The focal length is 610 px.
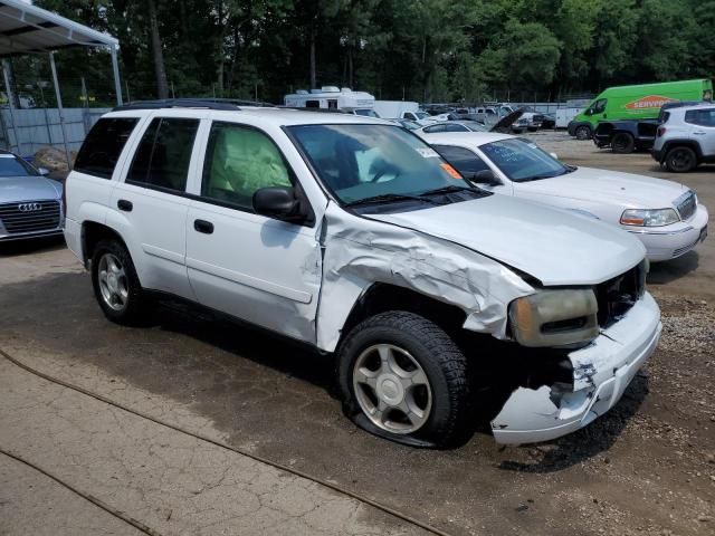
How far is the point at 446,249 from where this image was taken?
3002 millimetres

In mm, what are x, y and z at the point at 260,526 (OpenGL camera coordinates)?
(-424, -1135, -2672)

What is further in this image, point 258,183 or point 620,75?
point 620,75

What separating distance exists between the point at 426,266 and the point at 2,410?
2786 mm

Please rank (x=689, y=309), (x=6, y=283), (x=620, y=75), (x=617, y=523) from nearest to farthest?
(x=617, y=523), (x=689, y=309), (x=6, y=283), (x=620, y=75)

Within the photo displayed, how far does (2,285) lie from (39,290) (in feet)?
1.96

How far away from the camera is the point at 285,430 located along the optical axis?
3.49 meters

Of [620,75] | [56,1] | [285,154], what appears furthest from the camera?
[620,75]

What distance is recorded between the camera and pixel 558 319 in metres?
2.81

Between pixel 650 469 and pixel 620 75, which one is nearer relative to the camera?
pixel 650 469

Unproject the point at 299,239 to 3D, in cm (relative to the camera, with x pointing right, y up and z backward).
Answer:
(-33, 16, -350)

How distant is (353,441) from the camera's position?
3361mm

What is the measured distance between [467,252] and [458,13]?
5316 centimetres

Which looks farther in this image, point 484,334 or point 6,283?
point 6,283

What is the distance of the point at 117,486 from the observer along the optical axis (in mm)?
2957

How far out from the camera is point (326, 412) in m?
3.69

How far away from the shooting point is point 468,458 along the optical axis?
319 centimetres

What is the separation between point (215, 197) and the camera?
4.03 meters

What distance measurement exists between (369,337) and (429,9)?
50412mm

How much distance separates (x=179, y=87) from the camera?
3484 centimetres

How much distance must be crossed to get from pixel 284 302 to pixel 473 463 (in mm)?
1394

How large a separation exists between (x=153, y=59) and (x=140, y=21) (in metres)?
2.01

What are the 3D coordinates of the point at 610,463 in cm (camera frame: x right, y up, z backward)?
(130, -101, -313)
